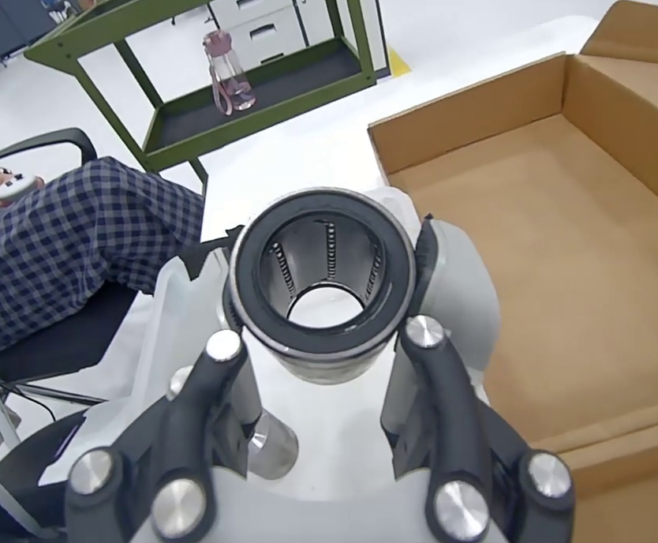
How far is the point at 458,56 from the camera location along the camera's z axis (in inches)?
20.87

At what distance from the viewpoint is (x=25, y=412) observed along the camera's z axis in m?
0.840

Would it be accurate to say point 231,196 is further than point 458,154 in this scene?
Yes

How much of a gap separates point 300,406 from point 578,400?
193 millimetres

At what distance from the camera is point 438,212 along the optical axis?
363 mm

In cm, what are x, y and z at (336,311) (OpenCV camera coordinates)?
(0.4, 3.4, 33.4)

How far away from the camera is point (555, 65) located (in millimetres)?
348

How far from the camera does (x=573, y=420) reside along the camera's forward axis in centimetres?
22.8

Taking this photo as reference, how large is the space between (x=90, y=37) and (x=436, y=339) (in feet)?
3.331

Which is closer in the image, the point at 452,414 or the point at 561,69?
the point at 452,414

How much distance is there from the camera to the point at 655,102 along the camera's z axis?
26.9cm

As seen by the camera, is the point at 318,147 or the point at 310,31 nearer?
the point at 318,147

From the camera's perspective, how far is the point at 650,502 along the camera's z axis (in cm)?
19.2

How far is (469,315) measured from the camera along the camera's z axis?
9.9 cm

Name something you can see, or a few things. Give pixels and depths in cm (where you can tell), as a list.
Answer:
- green metal cart (222, 62): 105.0 cm
- hollow steel cylinder bearing (323, 283)

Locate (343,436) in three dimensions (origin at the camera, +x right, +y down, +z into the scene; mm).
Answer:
(9, 118, 276)

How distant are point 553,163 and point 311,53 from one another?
40.61 inches

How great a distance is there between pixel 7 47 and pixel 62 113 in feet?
9.548
